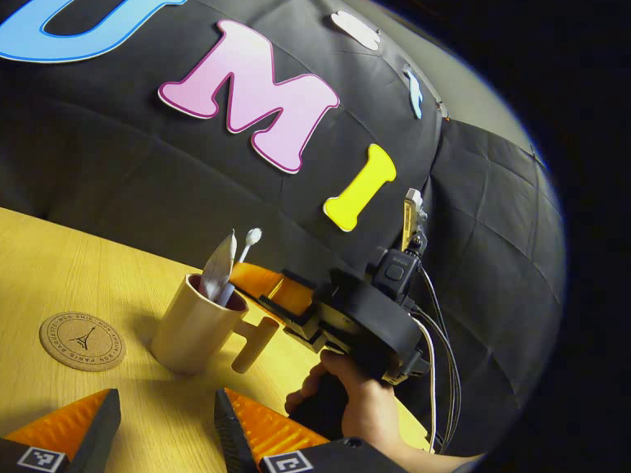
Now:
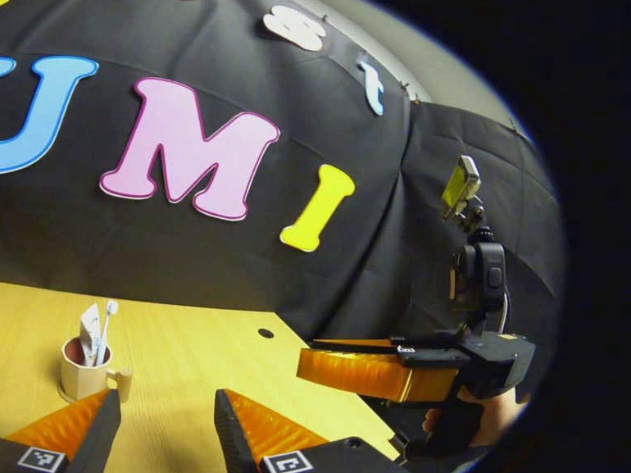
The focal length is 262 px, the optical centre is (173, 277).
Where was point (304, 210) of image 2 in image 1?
[349, 184]
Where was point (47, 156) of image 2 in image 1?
[109, 54]
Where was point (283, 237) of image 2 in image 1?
[326, 208]
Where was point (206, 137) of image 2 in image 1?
[276, 82]
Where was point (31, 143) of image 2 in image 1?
[96, 41]
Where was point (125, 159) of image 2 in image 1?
[192, 76]
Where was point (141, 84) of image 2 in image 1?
[223, 23]
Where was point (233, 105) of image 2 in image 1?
[302, 65]
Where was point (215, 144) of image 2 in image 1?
[283, 91]
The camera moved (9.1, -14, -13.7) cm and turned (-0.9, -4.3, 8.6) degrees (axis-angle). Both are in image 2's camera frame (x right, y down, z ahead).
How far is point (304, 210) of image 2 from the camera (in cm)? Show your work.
In image 1: (349, 184)
Lens distortion: too large to triangulate
Depth by eye ~ 62.5 cm
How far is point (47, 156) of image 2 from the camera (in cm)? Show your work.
In image 1: (109, 54)
Lens distortion: too large to triangulate
Depth by eye ~ 41.1 cm
